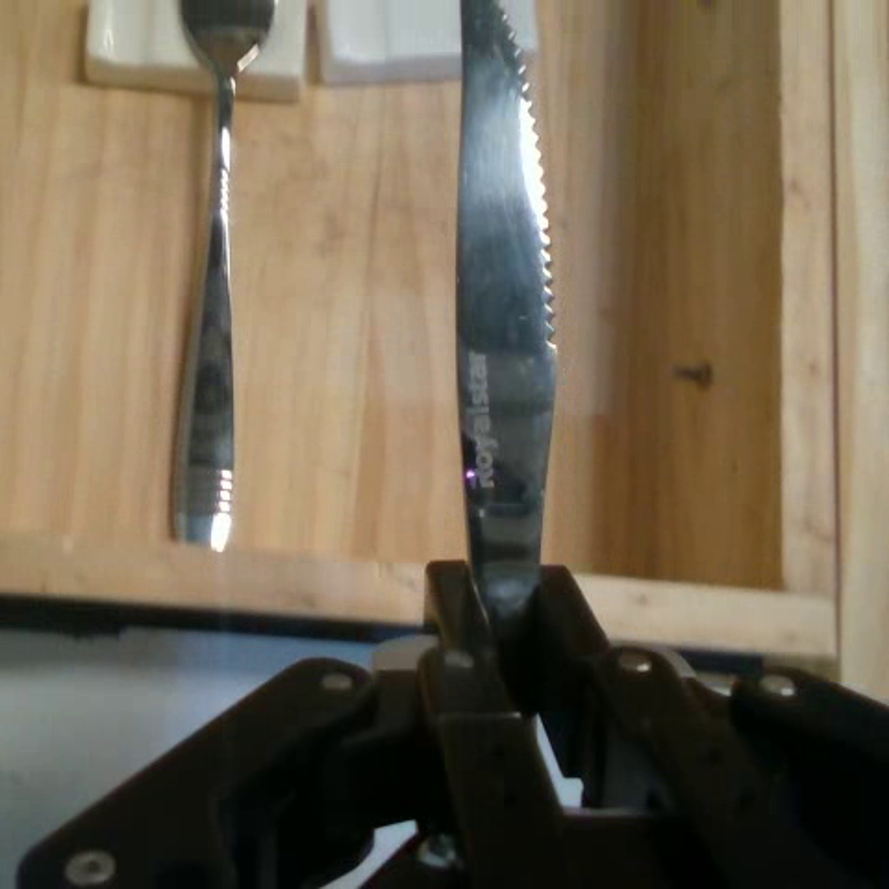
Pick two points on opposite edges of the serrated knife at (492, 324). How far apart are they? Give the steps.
Actual size ≈ 1.4 cm
Opposite edges: (458, 325), (551, 323)
Size in the image = √((551 - 458)² + (325 - 323)²) = 93 px
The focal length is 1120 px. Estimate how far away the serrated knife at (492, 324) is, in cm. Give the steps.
Distance = focal length · actual size / size in the image = 1120 · 1.4 / 93 = 16.9 cm
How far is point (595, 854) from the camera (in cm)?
10.3
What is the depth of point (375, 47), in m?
0.384
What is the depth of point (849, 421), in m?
0.296
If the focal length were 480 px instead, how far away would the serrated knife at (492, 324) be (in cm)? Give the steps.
Distance = focal length · actual size / size in the image = 480 · 1.4 / 93 = 7.2 cm
